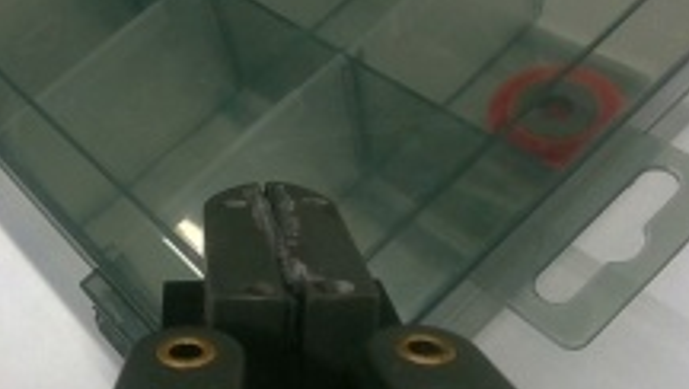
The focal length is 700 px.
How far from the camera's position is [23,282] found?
0.172 m

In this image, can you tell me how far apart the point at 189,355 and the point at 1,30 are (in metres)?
0.151

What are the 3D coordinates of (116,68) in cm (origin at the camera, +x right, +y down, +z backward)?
(-5.4, -3.0, -16.1)

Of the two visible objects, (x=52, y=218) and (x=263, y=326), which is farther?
(x=52, y=218)

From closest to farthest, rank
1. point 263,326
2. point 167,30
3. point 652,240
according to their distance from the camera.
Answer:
point 263,326 → point 652,240 → point 167,30

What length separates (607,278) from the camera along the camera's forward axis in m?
0.120

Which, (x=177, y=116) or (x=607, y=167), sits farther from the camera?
(x=177, y=116)

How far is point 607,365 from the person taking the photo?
148 mm

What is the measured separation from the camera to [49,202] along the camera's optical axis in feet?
0.432

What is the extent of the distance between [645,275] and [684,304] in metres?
0.040

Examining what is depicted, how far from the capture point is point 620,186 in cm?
12.7

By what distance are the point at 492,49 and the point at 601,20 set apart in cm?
2.6

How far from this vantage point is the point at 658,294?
0.155m

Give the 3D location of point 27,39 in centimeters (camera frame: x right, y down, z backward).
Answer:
(-9.1, -4.5, -19.0)

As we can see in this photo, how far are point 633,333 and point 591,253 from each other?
34 millimetres

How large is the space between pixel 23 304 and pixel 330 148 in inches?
3.49

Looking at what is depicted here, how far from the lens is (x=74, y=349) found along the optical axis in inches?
6.27

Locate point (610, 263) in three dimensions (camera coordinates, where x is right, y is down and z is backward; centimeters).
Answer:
(4.2, 1.2, -12.2)

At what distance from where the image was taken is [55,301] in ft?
0.551

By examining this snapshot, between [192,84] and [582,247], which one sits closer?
[582,247]

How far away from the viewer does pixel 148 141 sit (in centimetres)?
18.2

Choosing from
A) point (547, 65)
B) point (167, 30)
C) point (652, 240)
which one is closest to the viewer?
point (652, 240)

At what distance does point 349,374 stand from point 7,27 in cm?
15.8
